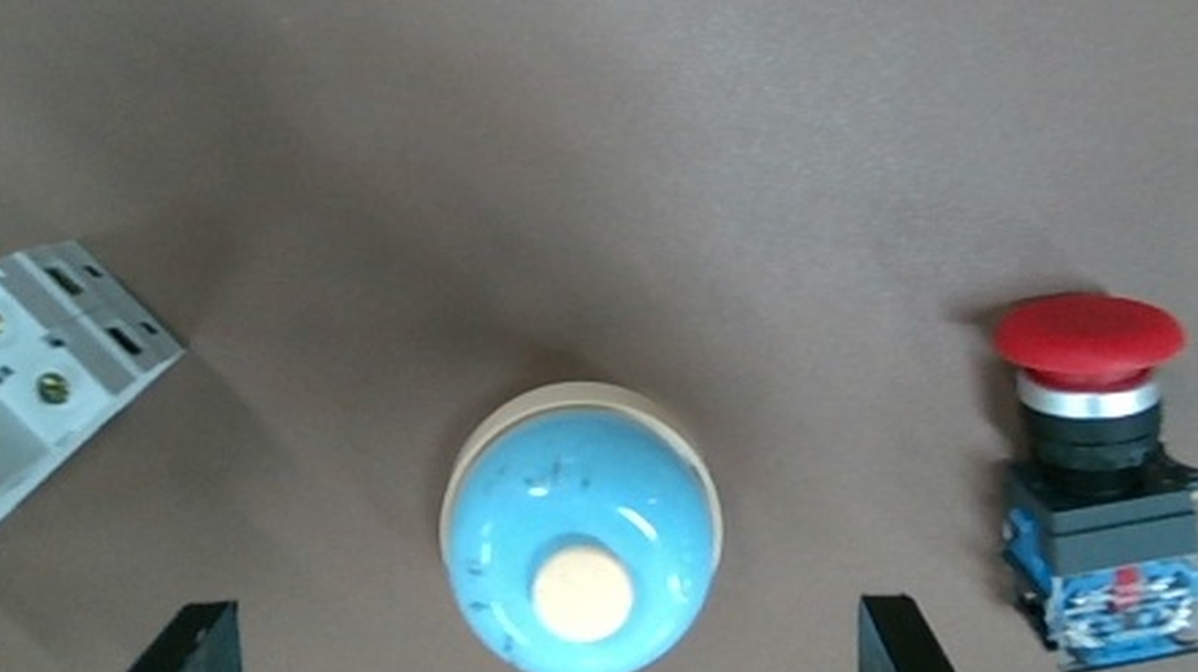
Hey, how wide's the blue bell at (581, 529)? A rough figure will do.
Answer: Around 6 centimetres, I'd say.
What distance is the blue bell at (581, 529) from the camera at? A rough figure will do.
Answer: 21 centimetres, roughly.
